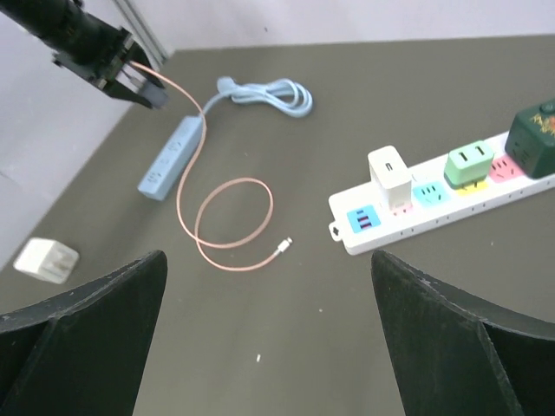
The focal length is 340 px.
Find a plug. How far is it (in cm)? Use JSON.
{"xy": [390, 173], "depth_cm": 36.8}
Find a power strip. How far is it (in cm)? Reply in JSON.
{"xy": [365, 223], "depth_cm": 40.7}
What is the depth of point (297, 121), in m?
0.58
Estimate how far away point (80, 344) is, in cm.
8.2
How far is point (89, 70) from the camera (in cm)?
42.7
